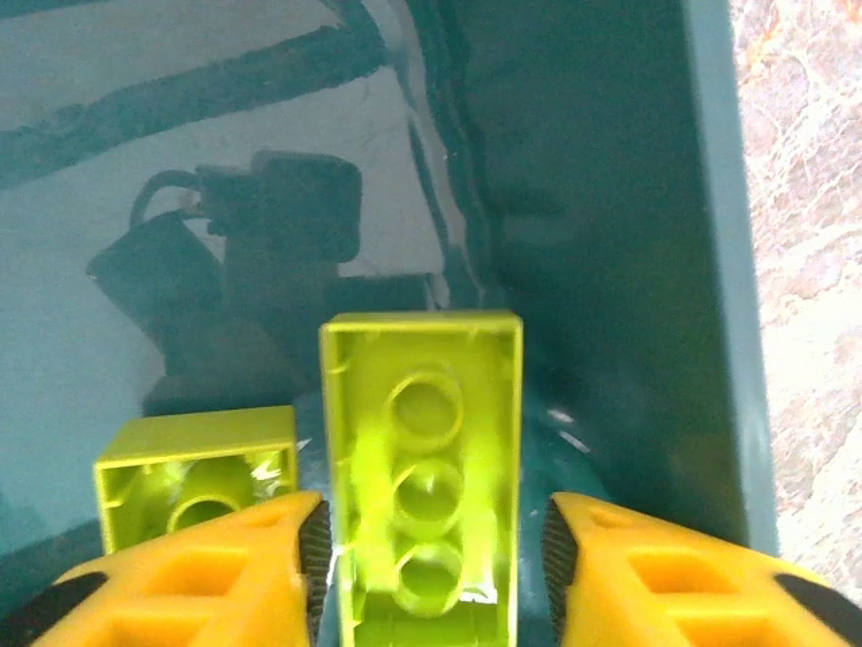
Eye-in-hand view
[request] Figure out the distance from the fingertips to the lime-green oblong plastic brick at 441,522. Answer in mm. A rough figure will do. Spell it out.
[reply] four millimetres
